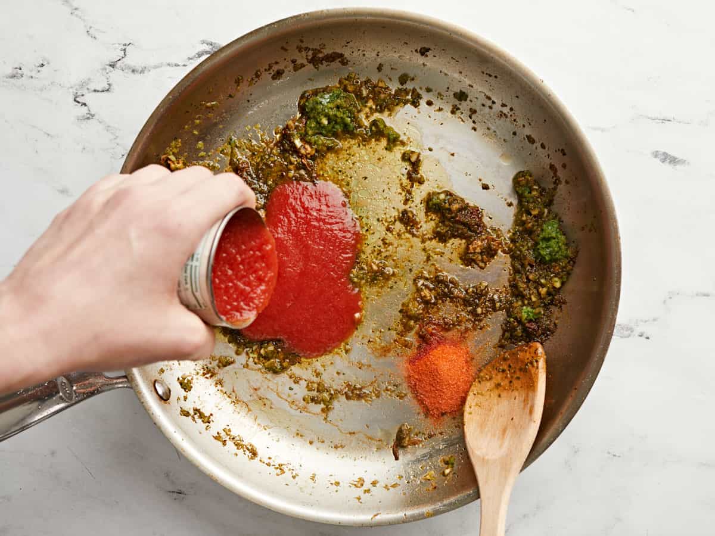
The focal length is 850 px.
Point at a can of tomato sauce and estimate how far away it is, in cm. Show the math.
Location: (204, 270)
Opposite edges: (200, 317), (256, 211)
Size in the image = √((256 - 200)² + (317 - 211)²) = 120 px
Physical size ≈ 6.0 cm
Depth = focal length · physical size / size in the image = 850 · 6.0 / 120 = 42.5 cm
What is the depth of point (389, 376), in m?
0.554
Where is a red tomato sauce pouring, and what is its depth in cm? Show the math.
Location: (311, 268)
Opposite edges: (307, 356), (314, 184)
Size in the image = √((314 - 307)² + (356 - 184)²) = 172 px
Physical size ≈ 11.0 cm
Depth = focal length · physical size / size in the image = 850 · 11.0 / 172 = 54.4 cm
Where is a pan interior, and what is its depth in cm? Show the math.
Location: (460, 161)
Opposite edges: (314, 518), (443, 25)
Size in the image = √((443 - 314)² + (518 - 25)²) = 510 px
Physical size ≈ 32.9 cm
Depth = focal length · physical size / size in the image = 850 · 32.9 / 510 = 54.8 cm
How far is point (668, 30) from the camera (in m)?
0.551
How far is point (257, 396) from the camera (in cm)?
56.2
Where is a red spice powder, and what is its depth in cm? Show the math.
Location: (441, 376)
Opposite edges: (435, 417), (446, 340)
Size in the image = √((446 - 435)² + (417 - 340)²) = 78 px
Physical size ≈ 5.0 cm
Depth = focal length · physical size / size in the image = 850 · 5.0 / 78 = 54.5 cm
